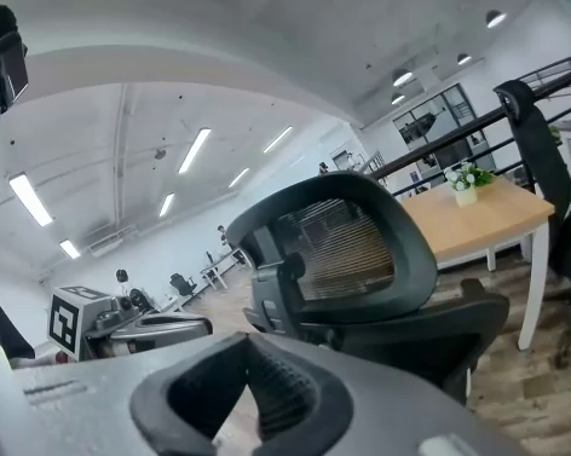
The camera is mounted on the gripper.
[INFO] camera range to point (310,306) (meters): 0.24
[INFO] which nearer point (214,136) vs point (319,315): point (319,315)
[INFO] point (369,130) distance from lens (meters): 7.36
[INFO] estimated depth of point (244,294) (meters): 3.64
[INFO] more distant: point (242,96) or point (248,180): point (248,180)
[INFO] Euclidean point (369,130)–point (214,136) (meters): 6.47
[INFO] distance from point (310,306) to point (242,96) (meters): 4.76
